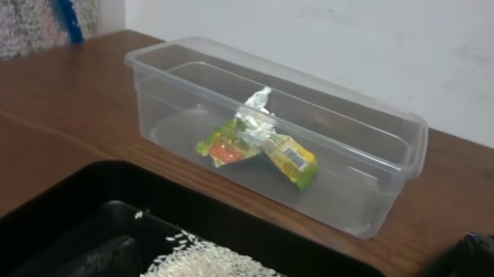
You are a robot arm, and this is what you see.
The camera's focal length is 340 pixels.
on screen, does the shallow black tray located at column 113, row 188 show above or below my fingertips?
Above.
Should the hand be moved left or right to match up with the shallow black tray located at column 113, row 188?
Left.
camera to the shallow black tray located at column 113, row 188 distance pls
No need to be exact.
About 30 cm.
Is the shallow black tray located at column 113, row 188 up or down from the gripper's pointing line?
Down.
